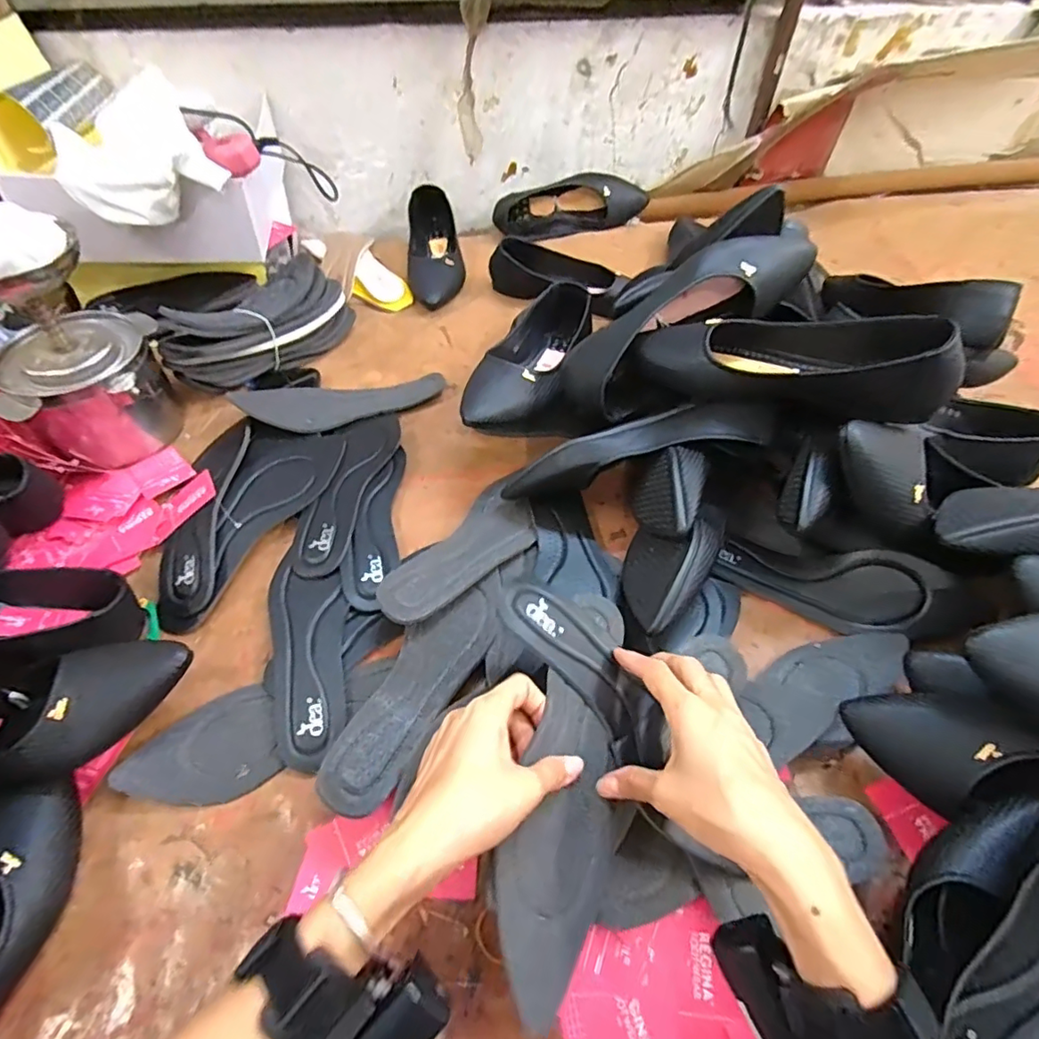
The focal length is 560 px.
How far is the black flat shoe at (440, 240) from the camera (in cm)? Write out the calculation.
Edges: (436, 185), (436, 310)
Actual size across the view ~ 19.6 cm
Size in the image = 310 - 185 = 125 px
Depth = focal length * actual size / size in the image = 560 * 19.6 / 125 = 87.8 cm
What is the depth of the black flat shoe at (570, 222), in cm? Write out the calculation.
Edges: (492, 220), (648, 194)
Actual size across the view ~ 27.0 cm
Size in the image = sqrt((648 - 492)**2 + (220 - 194)**2) = 158 px
Depth = focal length * actual size / size in the image = 560 * 27.0 / 158 = 95.7 cm
